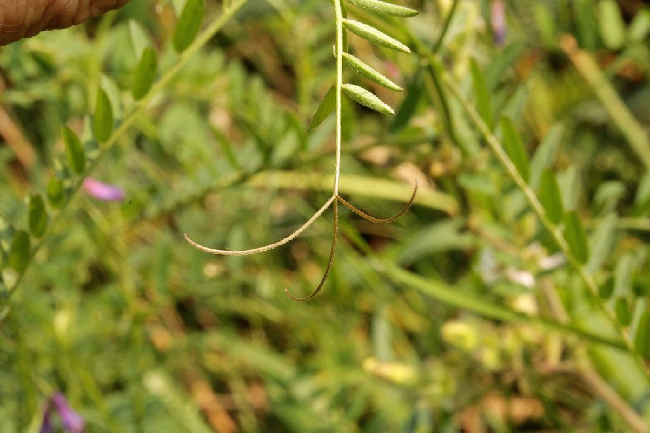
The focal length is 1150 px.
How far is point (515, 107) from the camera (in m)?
0.32
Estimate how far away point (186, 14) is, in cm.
26.8
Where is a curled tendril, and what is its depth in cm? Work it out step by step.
Position in the image: (301, 229)
Edges: (194, 247), (412, 201)
Span in pixels = sqrt((412 - 194)^2 + (247 - 201)^2) = 223 px
Actual span ≈ 4.1 cm
Depth = focal length * actual span / span in pixels = 1150 * 4.1 / 223 = 21.1 cm
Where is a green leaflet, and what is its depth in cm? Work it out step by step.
Position in the image: (374, 35)
Edges: (343, 21), (410, 51)
Span in pixels = sqrt((410 - 343)^2 + (51 - 21)^2) = 73 px
Actual span ≈ 1.4 cm
Depth = focal length * actual span / span in pixels = 1150 * 1.4 / 73 = 22.1 cm
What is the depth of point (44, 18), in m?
0.23
